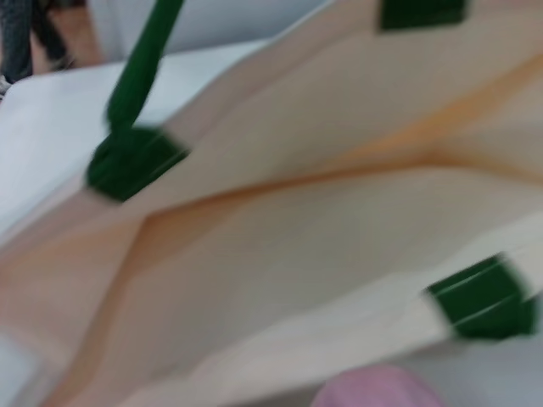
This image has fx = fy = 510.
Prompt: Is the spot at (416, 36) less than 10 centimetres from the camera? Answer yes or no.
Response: no

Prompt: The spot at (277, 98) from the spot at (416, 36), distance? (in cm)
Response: 7.4 centimetres

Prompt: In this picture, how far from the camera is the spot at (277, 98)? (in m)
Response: 0.267 metres

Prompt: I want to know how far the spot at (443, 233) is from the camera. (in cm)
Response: 31.9 centimetres

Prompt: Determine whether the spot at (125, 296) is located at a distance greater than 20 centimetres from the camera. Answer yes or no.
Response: yes

